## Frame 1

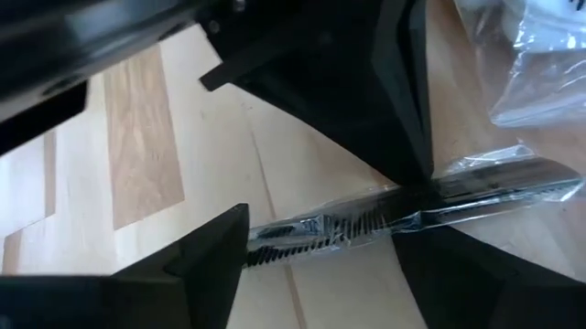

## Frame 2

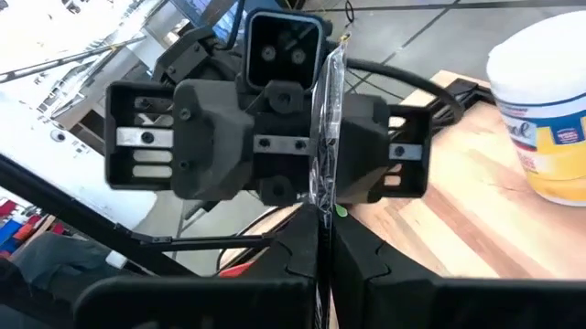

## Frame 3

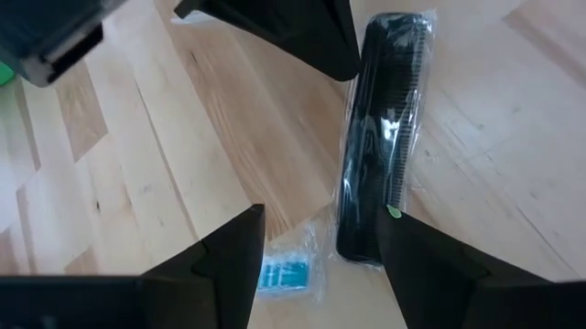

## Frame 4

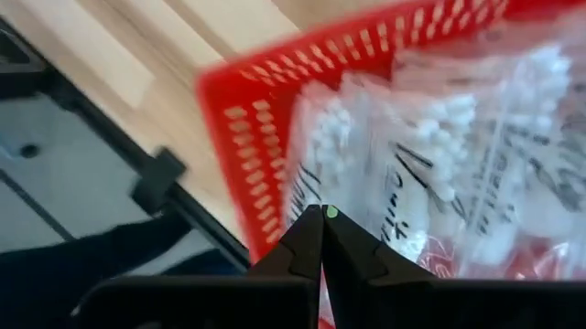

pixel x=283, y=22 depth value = 7 inches
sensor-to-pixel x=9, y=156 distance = 56 inches
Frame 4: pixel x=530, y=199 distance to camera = 4 inches
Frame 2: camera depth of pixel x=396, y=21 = 135 inches
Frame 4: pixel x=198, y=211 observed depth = 9 inches
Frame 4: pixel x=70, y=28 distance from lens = 8 inches
